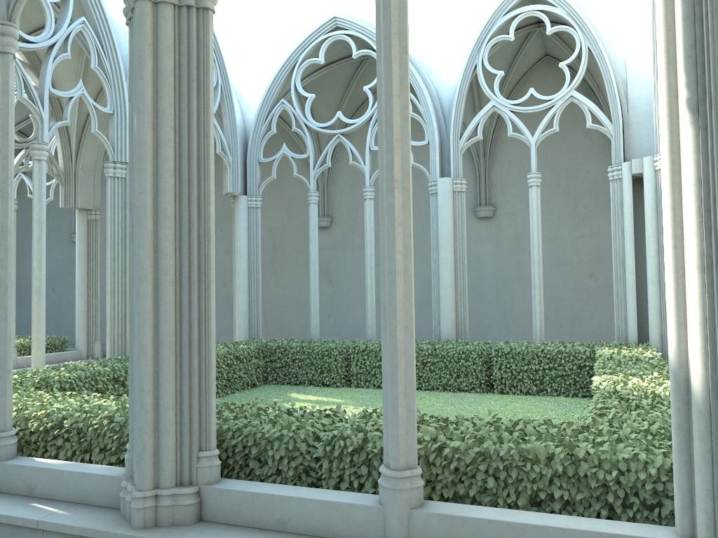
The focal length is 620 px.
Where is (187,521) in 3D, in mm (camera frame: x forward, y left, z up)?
(4025, 1110, -1636)

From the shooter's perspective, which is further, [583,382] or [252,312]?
[252,312]

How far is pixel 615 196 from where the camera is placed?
1108 cm

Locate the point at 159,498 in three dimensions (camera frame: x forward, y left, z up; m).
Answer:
(4.04, 1.29, -1.49)

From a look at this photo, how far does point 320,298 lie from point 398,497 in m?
14.3

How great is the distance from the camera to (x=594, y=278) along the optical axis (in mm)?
15134

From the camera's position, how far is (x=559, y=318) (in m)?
15.4

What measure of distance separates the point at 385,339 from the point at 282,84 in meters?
11.2

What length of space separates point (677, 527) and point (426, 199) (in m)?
14.0

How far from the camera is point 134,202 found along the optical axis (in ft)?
13.8

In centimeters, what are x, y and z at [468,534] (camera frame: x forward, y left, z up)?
(345, -61, -147)

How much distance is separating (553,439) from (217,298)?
16.2 meters

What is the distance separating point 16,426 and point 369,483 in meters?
3.20

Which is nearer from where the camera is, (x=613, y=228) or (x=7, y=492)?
(x=7, y=492)

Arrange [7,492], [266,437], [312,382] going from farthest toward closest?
[312,382] → [7,492] → [266,437]

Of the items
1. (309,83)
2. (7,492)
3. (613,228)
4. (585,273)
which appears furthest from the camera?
(309,83)

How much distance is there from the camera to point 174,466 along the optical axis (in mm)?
4087

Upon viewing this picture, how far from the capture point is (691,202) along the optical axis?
10.0 ft

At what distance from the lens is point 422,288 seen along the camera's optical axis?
54.8 ft

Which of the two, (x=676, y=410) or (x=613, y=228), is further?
(x=613, y=228)

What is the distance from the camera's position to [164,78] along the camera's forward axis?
4.17 meters

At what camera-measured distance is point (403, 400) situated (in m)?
3.65

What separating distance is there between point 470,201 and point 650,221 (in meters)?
6.33
